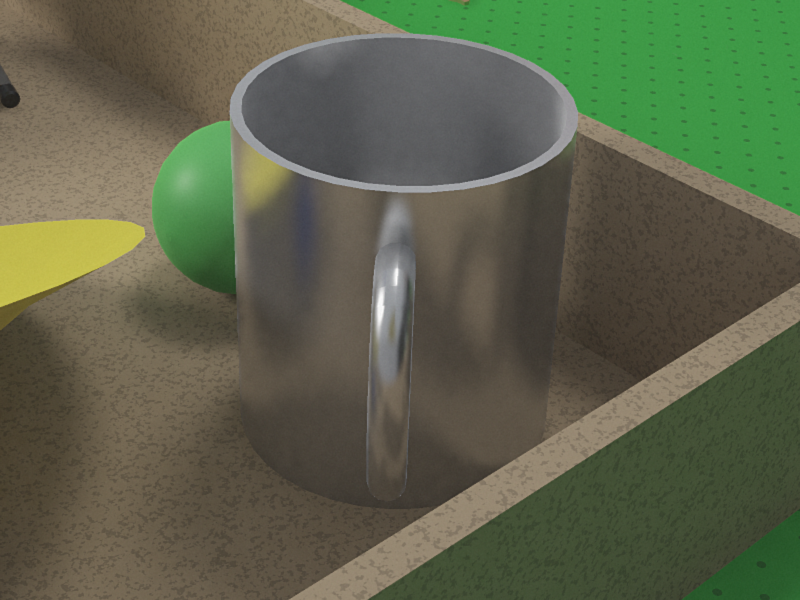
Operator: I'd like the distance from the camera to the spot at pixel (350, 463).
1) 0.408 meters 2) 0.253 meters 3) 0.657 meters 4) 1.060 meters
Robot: 1
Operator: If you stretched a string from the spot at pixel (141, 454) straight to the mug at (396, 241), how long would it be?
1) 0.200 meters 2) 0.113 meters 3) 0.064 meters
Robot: 2
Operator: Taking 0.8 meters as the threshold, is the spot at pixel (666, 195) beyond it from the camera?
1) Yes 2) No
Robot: 2
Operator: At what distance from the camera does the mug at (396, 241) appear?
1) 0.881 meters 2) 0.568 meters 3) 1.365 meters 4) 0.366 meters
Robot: 4
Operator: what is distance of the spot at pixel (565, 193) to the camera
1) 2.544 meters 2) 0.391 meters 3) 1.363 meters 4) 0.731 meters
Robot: 2
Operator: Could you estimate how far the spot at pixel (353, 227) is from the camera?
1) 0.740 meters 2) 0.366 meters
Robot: 2
